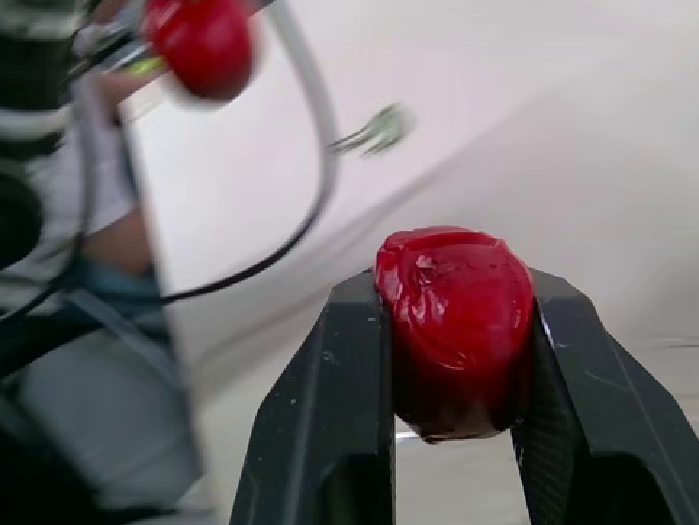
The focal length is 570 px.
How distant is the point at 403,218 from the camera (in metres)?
0.33

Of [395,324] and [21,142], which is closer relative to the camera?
[395,324]

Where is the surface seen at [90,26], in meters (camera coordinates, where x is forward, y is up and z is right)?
(0.270, 0.111, -0.121)

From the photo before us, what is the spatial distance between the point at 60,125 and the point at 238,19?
0.679 feet

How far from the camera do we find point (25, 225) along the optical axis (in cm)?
30.0

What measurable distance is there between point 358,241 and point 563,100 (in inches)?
5.89

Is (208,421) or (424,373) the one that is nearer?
(424,373)

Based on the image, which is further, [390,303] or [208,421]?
[208,421]

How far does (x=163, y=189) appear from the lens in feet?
1.61

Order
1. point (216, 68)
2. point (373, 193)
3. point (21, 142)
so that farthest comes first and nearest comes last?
point (373, 193)
point (21, 142)
point (216, 68)

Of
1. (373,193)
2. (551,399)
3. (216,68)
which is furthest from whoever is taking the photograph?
(373,193)

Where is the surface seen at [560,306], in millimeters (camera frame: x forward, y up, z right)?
(73, -6, 28)

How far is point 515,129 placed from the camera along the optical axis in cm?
33.3

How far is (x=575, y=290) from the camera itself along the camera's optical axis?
7.6 cm

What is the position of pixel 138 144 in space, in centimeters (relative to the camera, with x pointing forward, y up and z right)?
(57.6, 11.8, -20.9)

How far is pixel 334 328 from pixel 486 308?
19 mm

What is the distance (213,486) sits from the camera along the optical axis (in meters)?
0.28

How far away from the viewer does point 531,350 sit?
7.3 cm

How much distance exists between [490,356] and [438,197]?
10.44 inches

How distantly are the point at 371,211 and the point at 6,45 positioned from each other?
0.20 meters

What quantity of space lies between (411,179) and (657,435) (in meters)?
0.30

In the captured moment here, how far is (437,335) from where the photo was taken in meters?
0.07

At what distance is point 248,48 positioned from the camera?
129 mm
